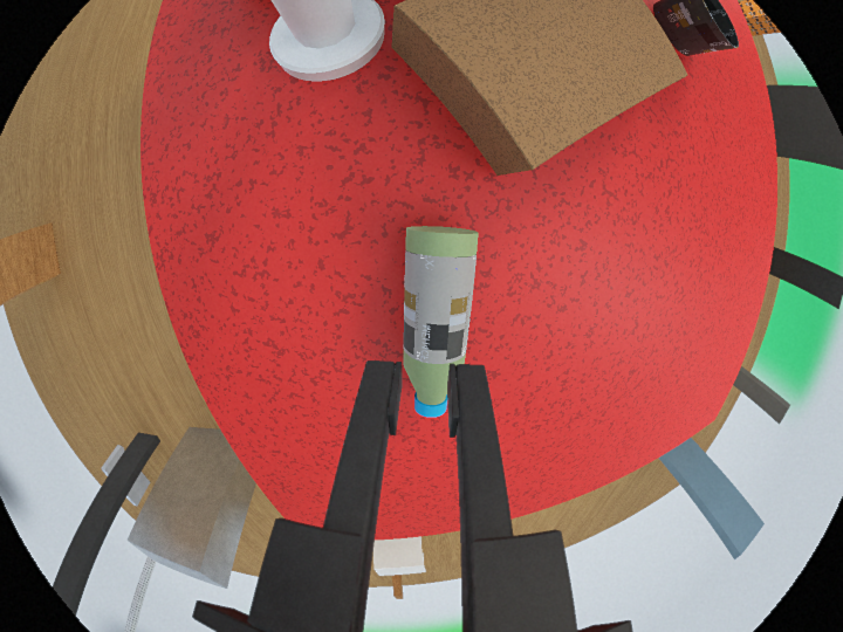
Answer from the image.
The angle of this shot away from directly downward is 24 deg.
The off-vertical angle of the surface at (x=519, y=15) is 90 deg.
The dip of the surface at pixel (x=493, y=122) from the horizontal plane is 89 deg.
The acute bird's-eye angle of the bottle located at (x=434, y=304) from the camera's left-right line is 88 deg.
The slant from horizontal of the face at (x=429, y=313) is 24 deg.
